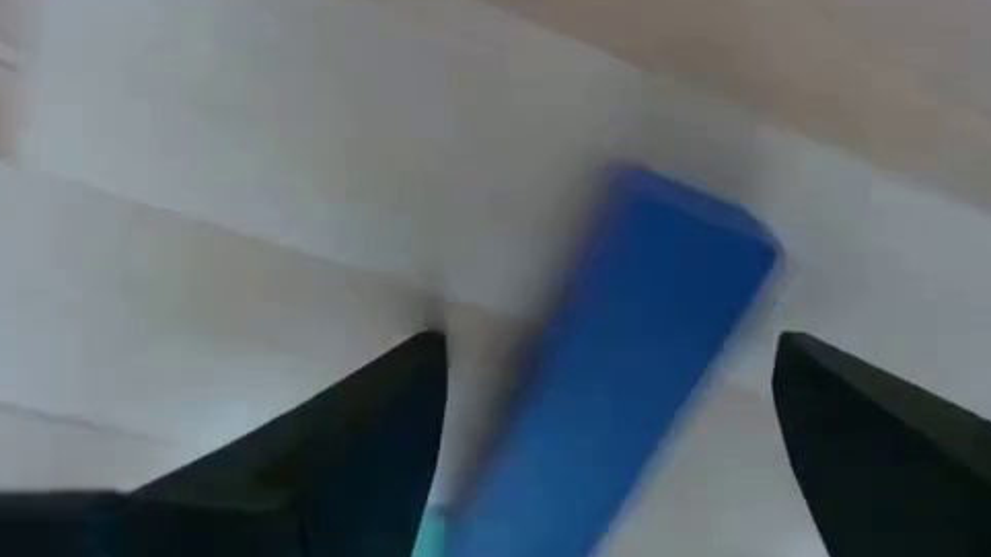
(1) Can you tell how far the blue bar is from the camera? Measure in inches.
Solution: approx. 4.3in
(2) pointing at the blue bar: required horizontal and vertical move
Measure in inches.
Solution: right 0.0in and down 0.1in
